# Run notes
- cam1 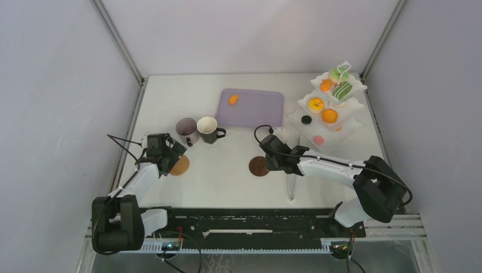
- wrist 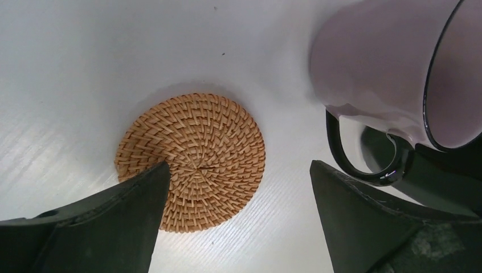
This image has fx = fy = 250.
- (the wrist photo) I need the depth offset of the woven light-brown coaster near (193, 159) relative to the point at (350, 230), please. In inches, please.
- 2.6 inches farther.
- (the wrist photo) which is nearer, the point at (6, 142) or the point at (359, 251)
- That's the point at (359, 251).
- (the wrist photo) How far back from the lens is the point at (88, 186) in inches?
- 5.6 inches.
